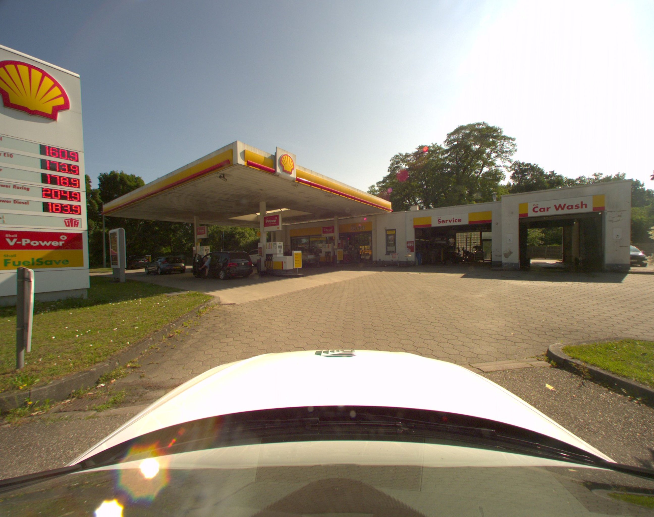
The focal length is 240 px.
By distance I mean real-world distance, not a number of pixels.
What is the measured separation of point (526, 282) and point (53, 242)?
53.5 ft

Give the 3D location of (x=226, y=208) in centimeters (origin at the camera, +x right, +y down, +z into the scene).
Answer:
(-773, -357, 1810)

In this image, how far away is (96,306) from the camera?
676cm

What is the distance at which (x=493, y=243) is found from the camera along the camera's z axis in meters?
17.1

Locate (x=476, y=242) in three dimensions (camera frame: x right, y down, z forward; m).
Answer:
(15.08, -1.50, 25.42)

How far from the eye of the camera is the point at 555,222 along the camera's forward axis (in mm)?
15551

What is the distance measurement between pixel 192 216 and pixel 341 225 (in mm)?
13536

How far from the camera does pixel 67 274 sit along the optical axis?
294 inches

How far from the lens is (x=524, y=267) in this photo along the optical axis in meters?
15.0

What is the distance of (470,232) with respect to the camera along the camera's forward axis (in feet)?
84.6

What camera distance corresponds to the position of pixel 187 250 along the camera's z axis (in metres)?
37.4

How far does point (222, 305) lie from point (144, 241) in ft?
122

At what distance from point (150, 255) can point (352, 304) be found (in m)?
39.1

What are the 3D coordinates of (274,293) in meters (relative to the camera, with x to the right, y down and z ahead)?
(-2.15, 1.37, 9.29)

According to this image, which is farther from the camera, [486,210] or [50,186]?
[486,210]

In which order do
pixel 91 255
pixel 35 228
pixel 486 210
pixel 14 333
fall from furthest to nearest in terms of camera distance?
pixel 486 210
pixel 91 255
pixel 35 228
pixel 14 333

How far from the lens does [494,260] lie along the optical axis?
1712cm

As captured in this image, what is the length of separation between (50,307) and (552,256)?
41329mm

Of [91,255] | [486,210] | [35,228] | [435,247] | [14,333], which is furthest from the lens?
[435,247]

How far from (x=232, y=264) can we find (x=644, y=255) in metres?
14.1

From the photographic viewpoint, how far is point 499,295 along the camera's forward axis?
7.62m

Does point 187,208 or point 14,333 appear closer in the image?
point 14,333

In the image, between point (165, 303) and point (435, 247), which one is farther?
point (435, 247)
